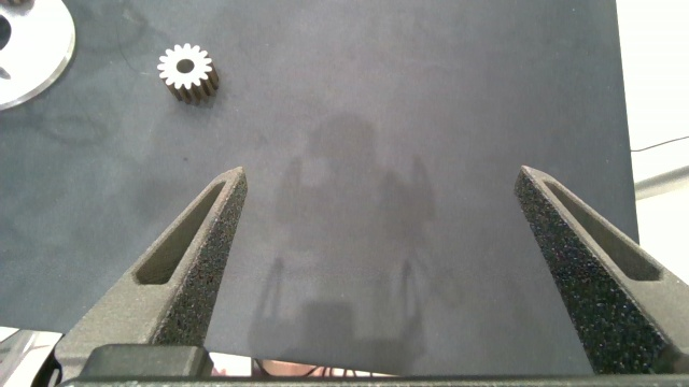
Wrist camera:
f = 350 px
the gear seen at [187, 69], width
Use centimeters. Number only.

4.0

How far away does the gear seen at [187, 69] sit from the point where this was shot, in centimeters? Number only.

29.2

